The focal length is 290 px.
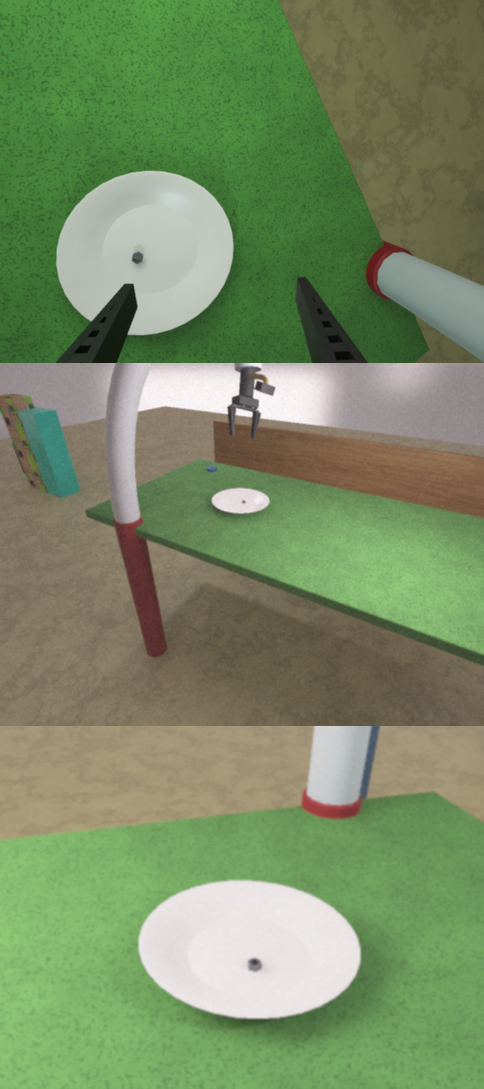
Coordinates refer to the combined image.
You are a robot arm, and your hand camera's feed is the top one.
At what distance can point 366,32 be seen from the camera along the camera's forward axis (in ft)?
3.833

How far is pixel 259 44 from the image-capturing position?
390 millimetres

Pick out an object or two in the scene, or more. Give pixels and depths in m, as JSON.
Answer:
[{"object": "plate", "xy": [166, 239], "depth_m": 0.376}, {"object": "nut", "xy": [137, 254], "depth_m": 0.361}]

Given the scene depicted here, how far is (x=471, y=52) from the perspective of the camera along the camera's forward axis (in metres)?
1.335

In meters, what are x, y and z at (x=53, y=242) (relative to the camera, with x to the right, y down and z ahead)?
(-0.226, 0.073, 0.343)

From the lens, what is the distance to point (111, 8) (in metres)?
0.336

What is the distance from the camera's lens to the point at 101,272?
355 millimetres

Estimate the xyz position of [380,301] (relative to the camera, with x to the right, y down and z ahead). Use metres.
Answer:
(0.239, 0.207, 0.493)

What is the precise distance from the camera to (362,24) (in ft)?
3.801

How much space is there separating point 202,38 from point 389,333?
570 mm

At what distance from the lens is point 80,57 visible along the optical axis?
1.090ft

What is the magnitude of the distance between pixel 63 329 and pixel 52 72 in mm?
310

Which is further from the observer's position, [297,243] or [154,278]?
[297,243]

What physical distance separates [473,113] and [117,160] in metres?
1.659

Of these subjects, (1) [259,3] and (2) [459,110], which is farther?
(2) [459,110]

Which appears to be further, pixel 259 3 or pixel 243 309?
pixel 243 309

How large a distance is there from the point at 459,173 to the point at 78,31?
1.642 meters

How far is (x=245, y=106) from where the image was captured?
0.393 m
